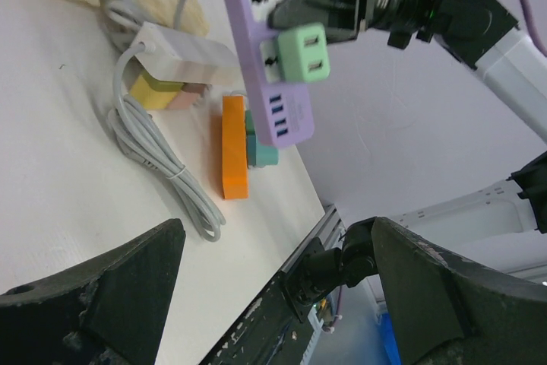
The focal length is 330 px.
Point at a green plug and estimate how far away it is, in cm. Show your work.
Position in the image: (304, 62)
Edges: (299, 26), (306, 82)
Span in the image = √((306 − 299)² + (82 − 26)²) = 56 px
Physical span ≈ 4.0 cm
Depth = focal length × physical span / span in the image = 330 × 4.0 / 56 = 23.6 cm
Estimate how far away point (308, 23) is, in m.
0.277
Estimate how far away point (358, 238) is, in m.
0.499
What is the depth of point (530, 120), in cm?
36.7
